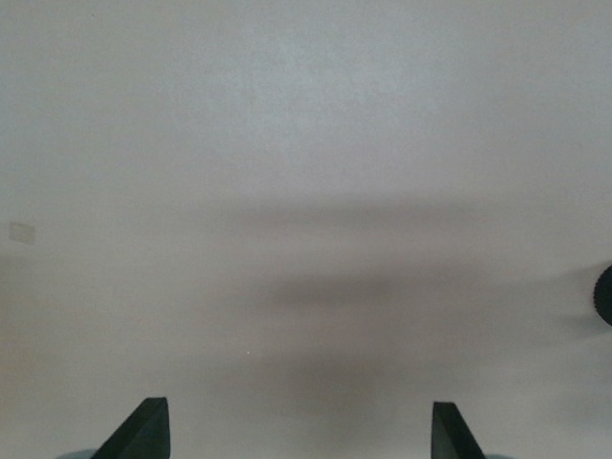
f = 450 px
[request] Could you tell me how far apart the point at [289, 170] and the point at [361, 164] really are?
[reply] 82mm
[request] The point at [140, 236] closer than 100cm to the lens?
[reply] yes
